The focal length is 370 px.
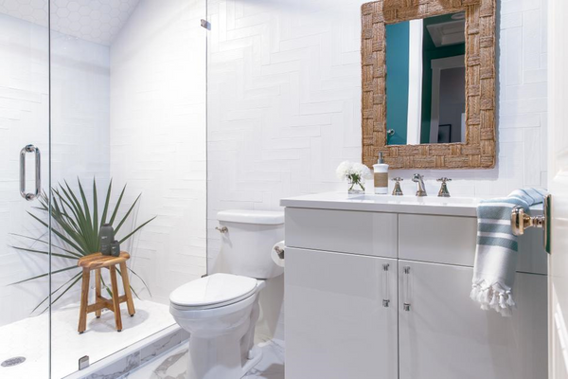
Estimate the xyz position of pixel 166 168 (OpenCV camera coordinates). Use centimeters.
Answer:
(-79, -14, 246)

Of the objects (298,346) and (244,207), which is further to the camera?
(244,207)

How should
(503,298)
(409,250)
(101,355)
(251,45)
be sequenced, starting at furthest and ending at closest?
(251,45) → (101,355) → (409,250) → (503,298)

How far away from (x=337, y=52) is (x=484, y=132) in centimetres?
83

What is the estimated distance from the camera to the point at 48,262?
2.03m

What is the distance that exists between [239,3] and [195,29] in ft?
1.15

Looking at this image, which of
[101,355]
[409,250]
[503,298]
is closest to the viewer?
[503,298]

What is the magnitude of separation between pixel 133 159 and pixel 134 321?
3.33ft

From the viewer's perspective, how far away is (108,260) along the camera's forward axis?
218cm

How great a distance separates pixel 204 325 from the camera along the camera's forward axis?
1615 mm

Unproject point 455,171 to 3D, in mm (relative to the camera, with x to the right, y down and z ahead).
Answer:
(787, -80, 1694)

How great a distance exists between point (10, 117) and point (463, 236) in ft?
7.16

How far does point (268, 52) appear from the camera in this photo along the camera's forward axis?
2.18 meters

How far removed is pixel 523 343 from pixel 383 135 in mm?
1046

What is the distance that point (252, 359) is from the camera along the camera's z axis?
1.96 meters

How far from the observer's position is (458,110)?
167cm

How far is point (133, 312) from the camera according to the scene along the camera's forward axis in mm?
2369

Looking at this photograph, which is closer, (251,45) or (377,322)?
(377,322)

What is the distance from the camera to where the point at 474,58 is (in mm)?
1613

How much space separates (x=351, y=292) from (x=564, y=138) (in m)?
1.08

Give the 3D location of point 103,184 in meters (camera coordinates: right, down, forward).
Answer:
(-1.08, -0.03, 2.21)

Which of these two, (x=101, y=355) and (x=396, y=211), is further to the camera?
(x=101, y=355)

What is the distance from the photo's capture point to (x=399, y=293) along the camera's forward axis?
1.31 m
